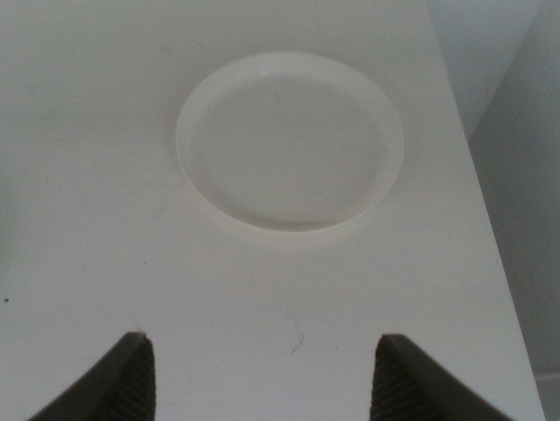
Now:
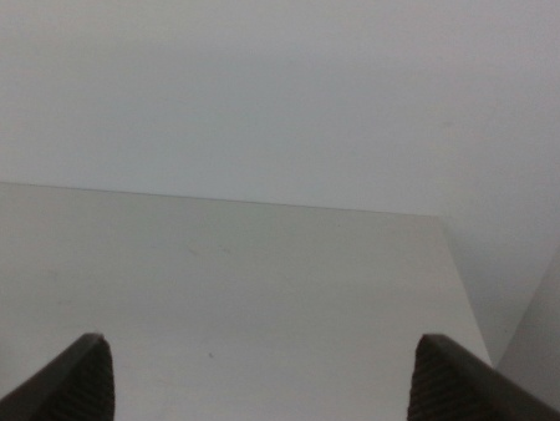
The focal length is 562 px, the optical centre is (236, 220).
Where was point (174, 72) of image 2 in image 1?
out of view
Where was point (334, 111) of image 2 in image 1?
out of view
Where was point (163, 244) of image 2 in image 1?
[136, 44]
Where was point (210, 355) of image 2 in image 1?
[200, 157]
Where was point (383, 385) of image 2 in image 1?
[367, 165]
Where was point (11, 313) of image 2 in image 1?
out of view
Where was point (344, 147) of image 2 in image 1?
out of view
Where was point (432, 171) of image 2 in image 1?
out of view
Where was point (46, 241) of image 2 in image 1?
[13, 55]
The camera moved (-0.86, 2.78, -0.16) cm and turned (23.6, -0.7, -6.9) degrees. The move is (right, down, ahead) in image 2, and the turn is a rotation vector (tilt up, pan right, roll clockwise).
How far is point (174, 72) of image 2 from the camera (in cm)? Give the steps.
In image 1: out of view, so can't triangulate
Depth by eye ≈ 55.6 cm
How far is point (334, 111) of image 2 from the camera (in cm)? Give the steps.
In image 1: out of view, so can't triangulate
Depth by eye ≈ 56.9 cm
